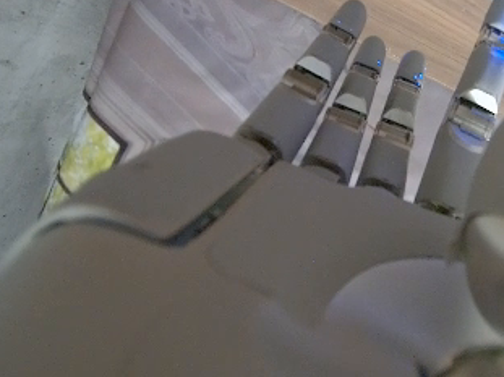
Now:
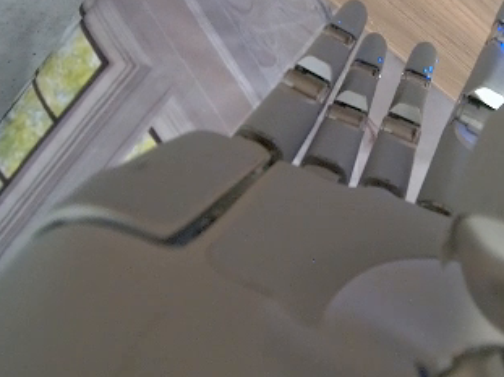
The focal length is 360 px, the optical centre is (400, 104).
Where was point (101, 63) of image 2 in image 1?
[119, 146]
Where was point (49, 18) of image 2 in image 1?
[54, 102]
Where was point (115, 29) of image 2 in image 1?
[125, 109]
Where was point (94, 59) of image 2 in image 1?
[112, 143]
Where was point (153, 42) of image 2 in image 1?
[164, 113]
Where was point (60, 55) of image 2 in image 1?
[77, 146]
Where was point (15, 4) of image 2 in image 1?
[19, 99]
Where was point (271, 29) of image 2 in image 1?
[278, 72]
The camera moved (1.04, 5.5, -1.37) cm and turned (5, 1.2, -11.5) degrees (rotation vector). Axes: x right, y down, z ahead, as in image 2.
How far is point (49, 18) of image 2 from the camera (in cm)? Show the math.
Match in image 1: (54, 102)
Lens distortion: small, but non-square pixels can throw off triangulation
Depth by eye ≈ 50.3 cm
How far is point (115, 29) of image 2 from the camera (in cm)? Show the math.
Match in image 1: (125, 109)
Lens distortion: small, but non-square pixels can throw off triangulation
Depth by eye ≈ 40.5 cm
